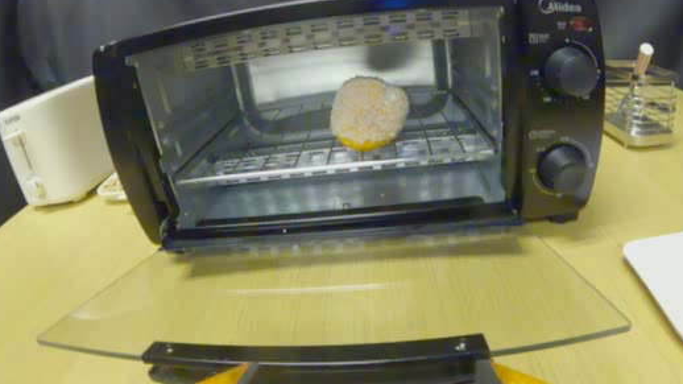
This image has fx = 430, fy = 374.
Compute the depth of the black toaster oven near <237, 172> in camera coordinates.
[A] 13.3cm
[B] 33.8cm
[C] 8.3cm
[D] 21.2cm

B

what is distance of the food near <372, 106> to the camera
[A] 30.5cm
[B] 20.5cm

A

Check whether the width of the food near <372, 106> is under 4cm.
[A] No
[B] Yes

A

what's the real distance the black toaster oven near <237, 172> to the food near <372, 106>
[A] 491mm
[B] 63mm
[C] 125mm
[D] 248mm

C

